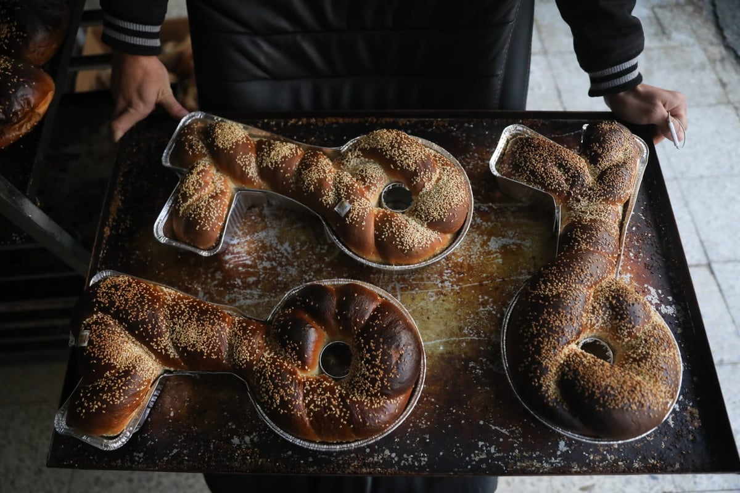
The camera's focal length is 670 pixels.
The key-shaped foil pan at (264, 418) — real length?
Roughly 37.0cm.
Could you estimate how far the key-shaped foil pan at (264, 418) is from the camera?
Roughly 66.5cm.
Give an estimate of the overall length of the braided challah bread at (252, 352).
Roughly 34.1cm.
